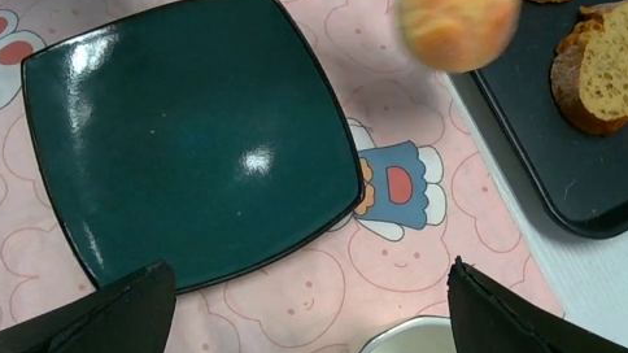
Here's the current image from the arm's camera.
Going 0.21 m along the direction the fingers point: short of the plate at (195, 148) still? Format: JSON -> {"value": false}
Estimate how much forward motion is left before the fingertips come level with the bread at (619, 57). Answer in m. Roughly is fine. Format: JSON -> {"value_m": 0.24}
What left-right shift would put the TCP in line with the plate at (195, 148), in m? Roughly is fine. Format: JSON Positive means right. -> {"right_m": -0.08}
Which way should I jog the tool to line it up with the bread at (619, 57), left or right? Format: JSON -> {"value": "right"}
